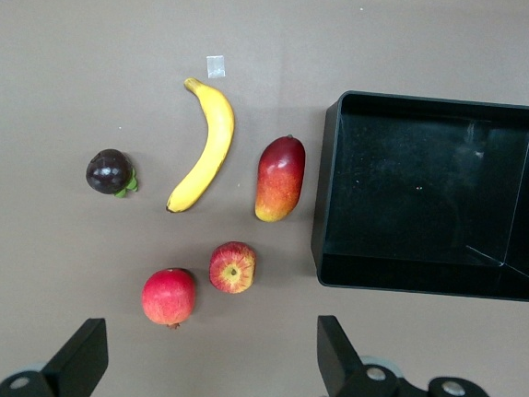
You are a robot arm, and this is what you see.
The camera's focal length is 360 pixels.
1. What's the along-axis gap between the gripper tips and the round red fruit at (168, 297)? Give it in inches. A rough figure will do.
12 in
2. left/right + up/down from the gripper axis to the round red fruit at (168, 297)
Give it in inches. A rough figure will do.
3 in to the left, 4 in down
